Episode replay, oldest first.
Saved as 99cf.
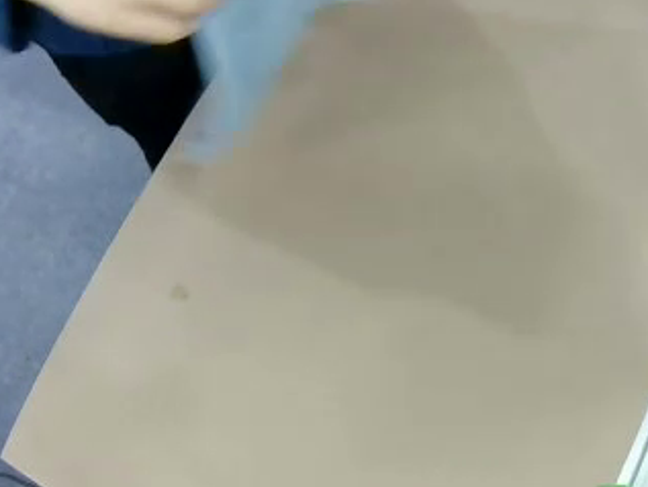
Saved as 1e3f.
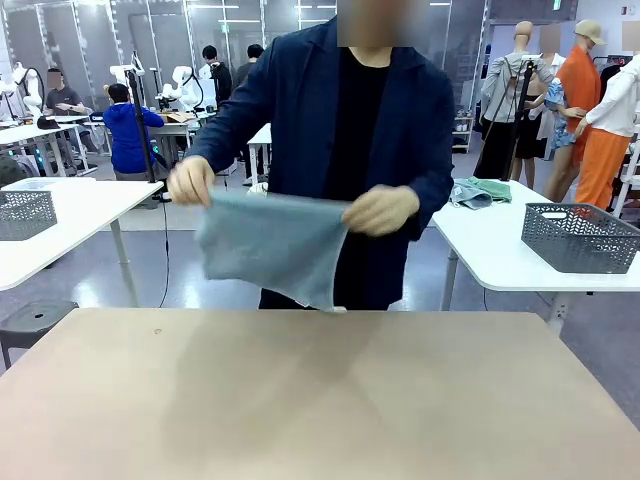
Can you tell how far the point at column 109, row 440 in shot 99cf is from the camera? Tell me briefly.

That's 74.6 centimetres.

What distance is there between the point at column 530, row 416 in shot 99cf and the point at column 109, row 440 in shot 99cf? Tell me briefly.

About 43.8 centimetres, straight-line.

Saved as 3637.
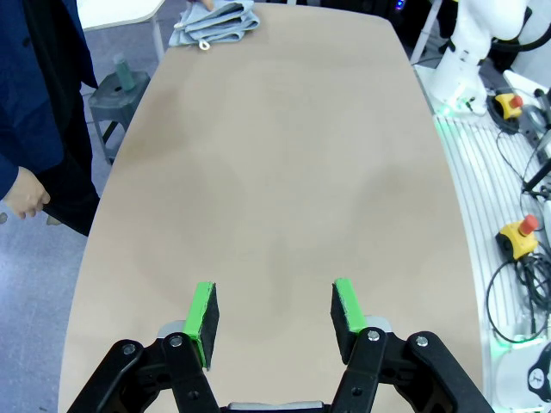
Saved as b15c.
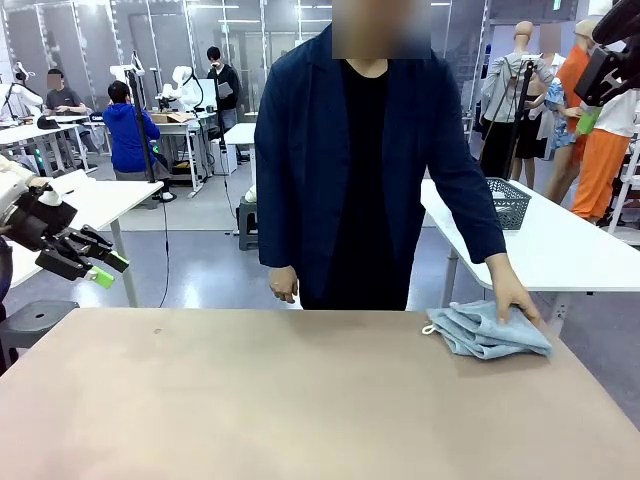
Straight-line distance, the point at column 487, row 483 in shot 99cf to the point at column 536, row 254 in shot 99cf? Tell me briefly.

Straight line: 24.4 centimetres.

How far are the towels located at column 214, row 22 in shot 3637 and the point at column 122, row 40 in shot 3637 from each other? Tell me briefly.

Somewhere around 216.1 centimetres.

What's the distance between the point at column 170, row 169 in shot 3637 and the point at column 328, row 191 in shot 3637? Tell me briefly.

That's roughly 25.3 centimetres.

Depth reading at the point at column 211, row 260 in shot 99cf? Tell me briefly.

I'd estimate 79.6 centimetres.

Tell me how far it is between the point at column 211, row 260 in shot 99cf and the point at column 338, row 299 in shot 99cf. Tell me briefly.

Just about 14.5 centimetres.

